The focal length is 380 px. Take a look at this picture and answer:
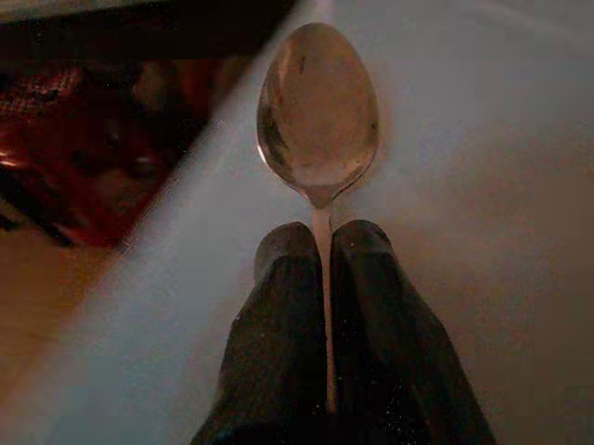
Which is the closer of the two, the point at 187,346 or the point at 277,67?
the point at 187,346

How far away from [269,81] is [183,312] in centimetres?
7.7

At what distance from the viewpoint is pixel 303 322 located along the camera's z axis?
64mm

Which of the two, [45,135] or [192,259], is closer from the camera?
[192,259]

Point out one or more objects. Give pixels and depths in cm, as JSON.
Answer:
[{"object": "spoon", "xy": [318, 120], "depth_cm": 11.9}]

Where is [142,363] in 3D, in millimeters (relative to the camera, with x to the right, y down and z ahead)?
(-41, 39, 99)

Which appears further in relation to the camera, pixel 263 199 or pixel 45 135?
pixel 45 135

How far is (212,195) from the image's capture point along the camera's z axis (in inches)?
5.29

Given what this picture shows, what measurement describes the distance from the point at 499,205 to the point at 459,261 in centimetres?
2.2

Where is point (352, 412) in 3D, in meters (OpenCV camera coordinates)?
(0.010, 0.035, 0.066)

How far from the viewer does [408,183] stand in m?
0.12

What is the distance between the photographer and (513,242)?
10.2 cm

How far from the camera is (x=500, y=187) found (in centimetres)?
11.2

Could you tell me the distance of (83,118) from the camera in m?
0.82

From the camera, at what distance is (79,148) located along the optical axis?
0.83 meters

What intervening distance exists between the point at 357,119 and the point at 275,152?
0.03 meters

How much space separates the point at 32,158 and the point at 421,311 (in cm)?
96.2

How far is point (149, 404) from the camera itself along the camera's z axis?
0.09 m
